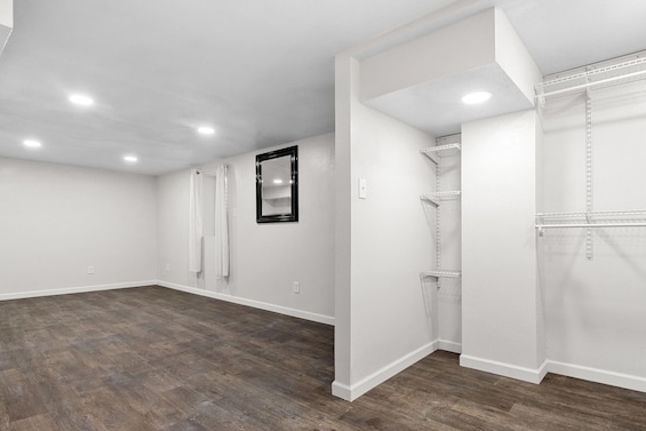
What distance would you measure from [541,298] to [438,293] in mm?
849

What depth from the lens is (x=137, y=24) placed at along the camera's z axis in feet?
6.55

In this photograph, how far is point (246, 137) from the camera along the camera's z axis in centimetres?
441

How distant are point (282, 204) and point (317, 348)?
213 cm

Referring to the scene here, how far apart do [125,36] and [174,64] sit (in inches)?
16.1

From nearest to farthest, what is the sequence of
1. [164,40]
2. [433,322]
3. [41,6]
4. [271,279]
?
[41,6], [164,40], [433,322], [271,279]

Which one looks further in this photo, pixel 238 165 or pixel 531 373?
pixel 238 165

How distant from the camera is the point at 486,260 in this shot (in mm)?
2770

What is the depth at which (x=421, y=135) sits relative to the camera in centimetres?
317

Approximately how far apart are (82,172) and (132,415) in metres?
5.59

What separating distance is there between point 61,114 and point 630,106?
4.73 m

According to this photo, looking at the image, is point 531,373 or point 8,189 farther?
point 8,189

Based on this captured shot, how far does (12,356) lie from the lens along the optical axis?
9.65 feet

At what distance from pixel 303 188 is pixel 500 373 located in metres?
2.94

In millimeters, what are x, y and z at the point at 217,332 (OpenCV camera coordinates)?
(-1150, 1274, 3781)

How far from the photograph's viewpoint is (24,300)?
17.5ft

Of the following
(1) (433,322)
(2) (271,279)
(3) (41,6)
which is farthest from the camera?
(2) (271,279)

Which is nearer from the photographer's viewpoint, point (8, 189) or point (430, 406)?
point (430, 406)

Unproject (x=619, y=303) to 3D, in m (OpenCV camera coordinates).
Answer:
(1.98, 0.60, 2.46)

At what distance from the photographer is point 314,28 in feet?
6.88

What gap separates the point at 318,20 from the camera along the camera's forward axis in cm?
202

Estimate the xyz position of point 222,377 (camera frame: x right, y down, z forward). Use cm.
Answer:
(-75, 121, 257)

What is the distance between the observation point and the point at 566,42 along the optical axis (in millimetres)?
2343
